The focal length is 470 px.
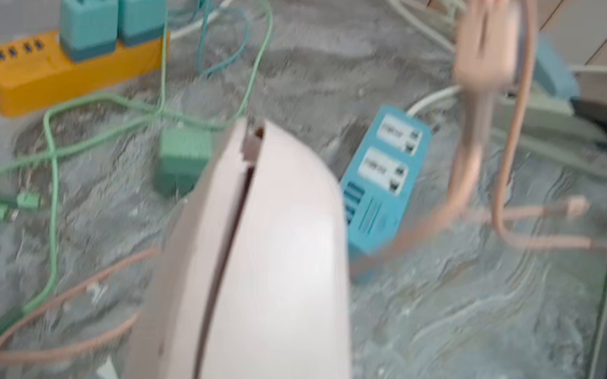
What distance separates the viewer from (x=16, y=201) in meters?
0.284

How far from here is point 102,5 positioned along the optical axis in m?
0.318

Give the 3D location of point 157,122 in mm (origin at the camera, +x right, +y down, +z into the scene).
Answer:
(-121, -52, 369)

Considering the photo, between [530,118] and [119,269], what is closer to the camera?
[119,269]

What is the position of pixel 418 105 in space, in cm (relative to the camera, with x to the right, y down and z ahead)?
(10.4, -7.6, 47.1)

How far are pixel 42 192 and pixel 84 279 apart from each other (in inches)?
2.73

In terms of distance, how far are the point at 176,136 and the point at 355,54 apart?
254mm

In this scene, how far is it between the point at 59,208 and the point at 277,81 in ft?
0.767

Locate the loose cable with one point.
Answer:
(489, 40)

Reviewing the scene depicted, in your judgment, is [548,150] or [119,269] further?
[548,150]

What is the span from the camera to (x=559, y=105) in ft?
1.579

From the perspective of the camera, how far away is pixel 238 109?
40.7cm

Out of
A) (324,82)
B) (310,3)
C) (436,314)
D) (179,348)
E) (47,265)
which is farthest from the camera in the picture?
(310,3)

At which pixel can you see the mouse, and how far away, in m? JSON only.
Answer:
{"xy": [242, 328], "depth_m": 0.065}

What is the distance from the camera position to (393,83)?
0.504 metres

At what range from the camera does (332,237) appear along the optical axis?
0.243ft

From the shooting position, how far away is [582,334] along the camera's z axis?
0.385 m

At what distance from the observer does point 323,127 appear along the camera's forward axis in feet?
1.407

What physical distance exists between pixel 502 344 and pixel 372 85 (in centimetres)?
24.3
